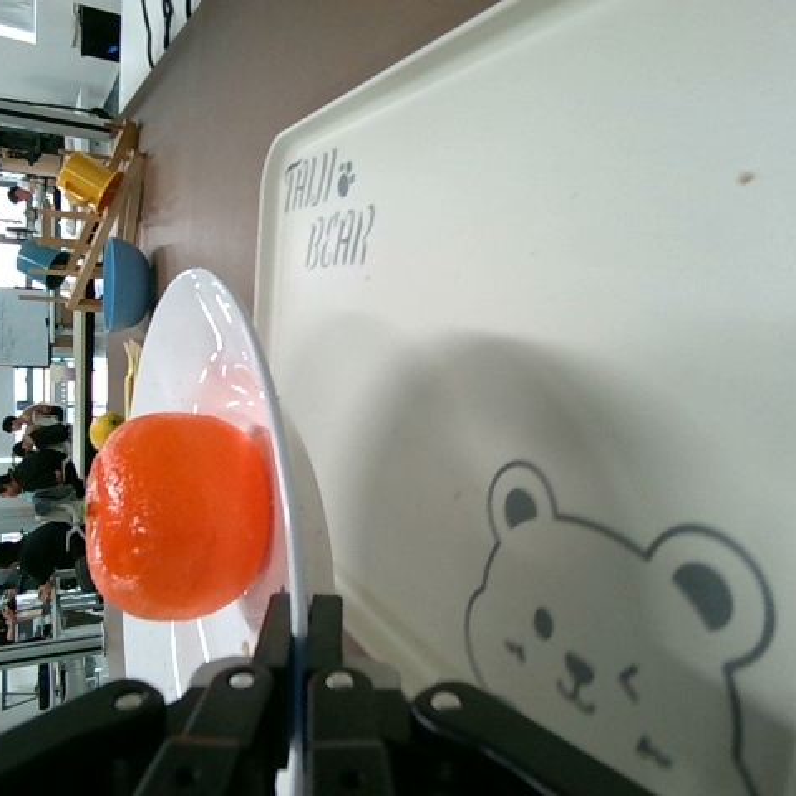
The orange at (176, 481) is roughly 5.8 centimeters across.
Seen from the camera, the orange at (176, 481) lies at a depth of 19.6 centimeters.
